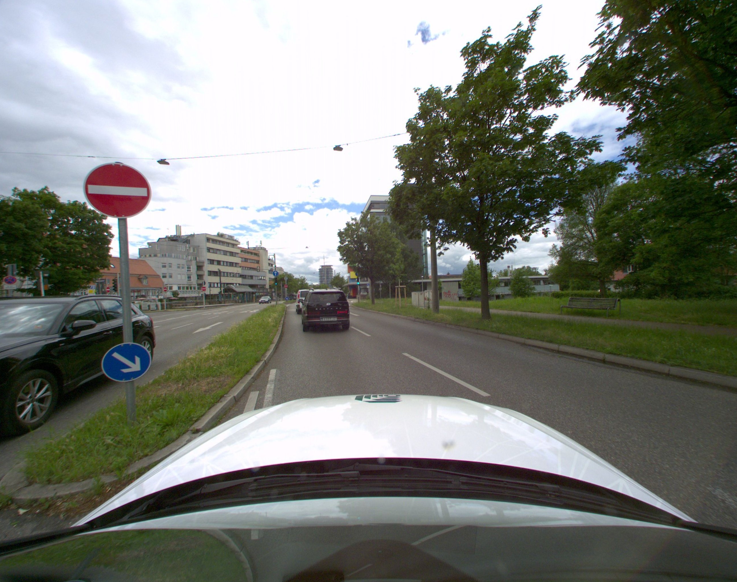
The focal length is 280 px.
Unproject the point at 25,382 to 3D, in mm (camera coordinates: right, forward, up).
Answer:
(-3919, 3261, -1034)

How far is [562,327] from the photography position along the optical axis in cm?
852

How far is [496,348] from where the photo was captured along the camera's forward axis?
708cm

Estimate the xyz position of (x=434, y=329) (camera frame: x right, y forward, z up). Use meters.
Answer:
(2.60, 10.85, -1.49)

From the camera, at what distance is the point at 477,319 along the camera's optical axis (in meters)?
11.9

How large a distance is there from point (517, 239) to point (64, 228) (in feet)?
118

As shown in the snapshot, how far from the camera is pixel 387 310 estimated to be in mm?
19438

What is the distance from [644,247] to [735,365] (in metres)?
9.16

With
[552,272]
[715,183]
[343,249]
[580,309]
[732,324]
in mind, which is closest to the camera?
[715,183]

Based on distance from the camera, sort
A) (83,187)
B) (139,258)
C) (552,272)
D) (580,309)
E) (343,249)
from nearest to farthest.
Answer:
1. (83,187)
2. (580,309)
3. (343,249)
4. (552,272)
5. (139,258)

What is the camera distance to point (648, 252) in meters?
10.9

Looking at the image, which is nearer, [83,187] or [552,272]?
[83,187]

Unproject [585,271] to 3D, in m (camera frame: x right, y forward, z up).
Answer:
(30.15, 37.84, 2.61)

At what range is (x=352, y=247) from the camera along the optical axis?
81.1 feet

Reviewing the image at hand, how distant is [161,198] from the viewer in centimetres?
345

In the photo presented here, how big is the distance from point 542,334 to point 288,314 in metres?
17.2

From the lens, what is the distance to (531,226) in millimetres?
12806

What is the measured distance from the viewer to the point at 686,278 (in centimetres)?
2410

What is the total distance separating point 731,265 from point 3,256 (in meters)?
56.6

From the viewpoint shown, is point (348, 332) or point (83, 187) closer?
point (83, 187)

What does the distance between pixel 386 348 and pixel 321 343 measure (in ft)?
6.73

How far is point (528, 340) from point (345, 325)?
21.2 feet

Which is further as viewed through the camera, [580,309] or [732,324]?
[580,309]
